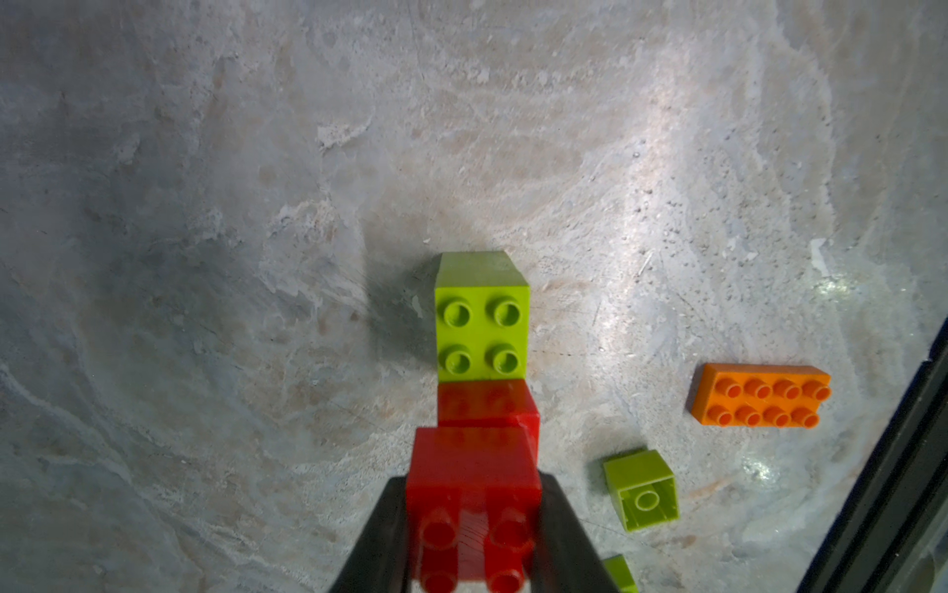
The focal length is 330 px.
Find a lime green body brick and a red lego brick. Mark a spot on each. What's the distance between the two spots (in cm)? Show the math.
Lime green body brick: at (617, 563), depth ~ 22.8 cm
Red lego brick: at (485, 404), depth ~ 10.8 cm
Gap in the image plane ~ 16.7 cm
Depth gap = 22.8 - 10.8 = 12.0 cm
Total distance = sqrt(gap in the image plane**2 + depth gap**2) = sqrt(16.7**2 + 12.0**2) = 20.6 cm
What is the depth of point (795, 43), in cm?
14.0
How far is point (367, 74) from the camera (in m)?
0.139
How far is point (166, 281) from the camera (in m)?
0.164
